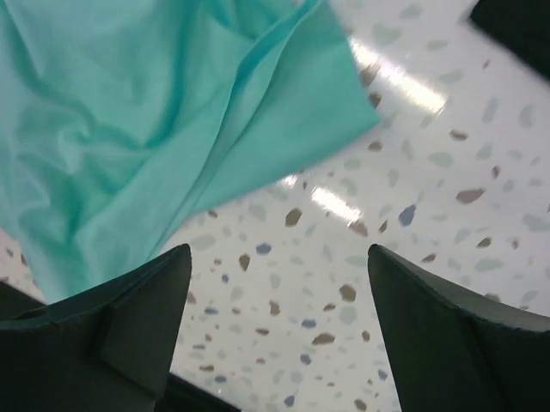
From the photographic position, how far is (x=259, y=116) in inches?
11.29

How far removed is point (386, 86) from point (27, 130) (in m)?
0.31

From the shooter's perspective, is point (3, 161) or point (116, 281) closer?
point (116, 281)

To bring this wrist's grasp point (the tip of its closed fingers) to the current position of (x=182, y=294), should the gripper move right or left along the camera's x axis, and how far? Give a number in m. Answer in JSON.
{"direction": "left", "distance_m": 0.039}

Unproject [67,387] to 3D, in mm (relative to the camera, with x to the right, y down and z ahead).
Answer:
(-42, 35, 66)

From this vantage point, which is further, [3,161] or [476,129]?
[3,161]

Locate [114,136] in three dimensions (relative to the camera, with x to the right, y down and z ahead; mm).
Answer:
(-147, -66, 296)

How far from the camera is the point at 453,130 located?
0.27 metres

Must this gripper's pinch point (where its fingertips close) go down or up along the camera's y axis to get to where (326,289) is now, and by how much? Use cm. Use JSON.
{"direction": "down", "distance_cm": 6.2}

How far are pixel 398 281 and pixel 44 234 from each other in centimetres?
35.2

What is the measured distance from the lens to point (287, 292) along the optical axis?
0.35m

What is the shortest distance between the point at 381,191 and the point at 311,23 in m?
0.15

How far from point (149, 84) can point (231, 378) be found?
342 mm

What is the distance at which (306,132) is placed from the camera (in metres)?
0.29

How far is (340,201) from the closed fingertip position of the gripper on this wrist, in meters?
0.17

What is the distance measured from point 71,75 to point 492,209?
1.265 feet

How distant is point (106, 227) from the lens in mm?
329

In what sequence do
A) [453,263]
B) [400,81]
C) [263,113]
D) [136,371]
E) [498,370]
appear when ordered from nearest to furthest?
[498,370], [136,371], [400,81], [263,113], [453,263]

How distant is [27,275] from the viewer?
1.290 ft

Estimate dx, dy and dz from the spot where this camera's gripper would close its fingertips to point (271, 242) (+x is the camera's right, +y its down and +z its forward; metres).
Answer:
(-0.009, 0.013, 0.182)

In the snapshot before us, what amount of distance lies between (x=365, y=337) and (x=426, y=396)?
28.7 cm

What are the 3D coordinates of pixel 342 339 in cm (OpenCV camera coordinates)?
(6.6, 13.9, 36.5)

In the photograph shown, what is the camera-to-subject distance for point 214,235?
0.34 metres

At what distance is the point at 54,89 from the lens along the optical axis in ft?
0.98

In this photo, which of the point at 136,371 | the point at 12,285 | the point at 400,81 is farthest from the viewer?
the point at 12,285

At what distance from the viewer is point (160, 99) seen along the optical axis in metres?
0.29

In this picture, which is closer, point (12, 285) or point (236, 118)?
point (236, 118)
